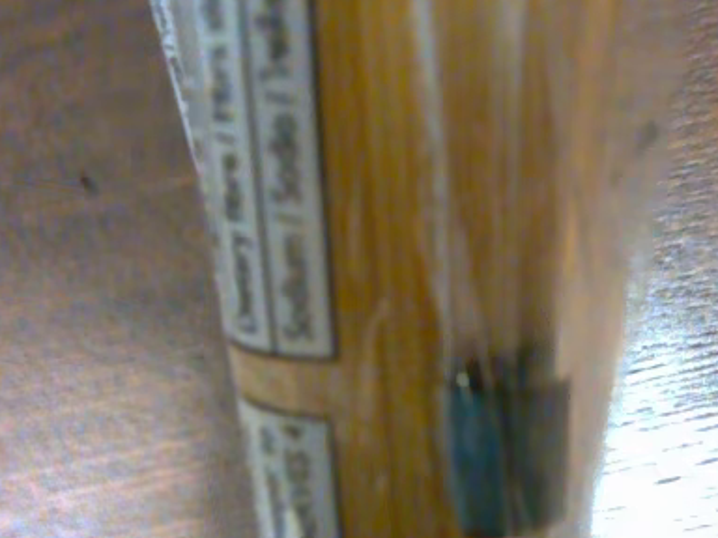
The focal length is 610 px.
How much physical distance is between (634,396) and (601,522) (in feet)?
0.09

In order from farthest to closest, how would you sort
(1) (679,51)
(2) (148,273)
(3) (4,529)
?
1. (3) (4,529)
2. (2) (148,273)
3. (1) (679,51)

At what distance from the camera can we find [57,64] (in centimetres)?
9.8

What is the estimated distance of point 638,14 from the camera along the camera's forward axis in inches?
3.33

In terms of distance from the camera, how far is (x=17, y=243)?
10.8cm

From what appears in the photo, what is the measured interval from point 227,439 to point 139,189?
0.156 feet

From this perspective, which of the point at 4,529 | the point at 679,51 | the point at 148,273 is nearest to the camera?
the point at 679,51

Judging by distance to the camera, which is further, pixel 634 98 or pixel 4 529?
pixel 4 529

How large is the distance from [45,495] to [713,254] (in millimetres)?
131

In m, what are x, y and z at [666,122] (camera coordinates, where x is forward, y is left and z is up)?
(0.090, -0.048, 0.023)

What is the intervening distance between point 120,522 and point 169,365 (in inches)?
1.44

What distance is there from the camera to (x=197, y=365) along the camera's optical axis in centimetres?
11.1

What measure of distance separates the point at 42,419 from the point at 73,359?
0.047ft

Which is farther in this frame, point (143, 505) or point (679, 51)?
point (143, 505)

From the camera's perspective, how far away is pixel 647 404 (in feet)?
0.35

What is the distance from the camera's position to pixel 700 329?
0.10 metres

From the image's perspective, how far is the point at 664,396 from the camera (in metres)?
0.10

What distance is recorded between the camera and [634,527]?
0.374 feet

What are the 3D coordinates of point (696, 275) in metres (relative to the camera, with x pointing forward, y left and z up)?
(0.097, -0.058, -0.001)

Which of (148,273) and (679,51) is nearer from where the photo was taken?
(679,51)

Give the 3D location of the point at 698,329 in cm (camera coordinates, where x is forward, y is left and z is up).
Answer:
(10.0, -6.0, -1.1)

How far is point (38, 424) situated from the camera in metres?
0.12
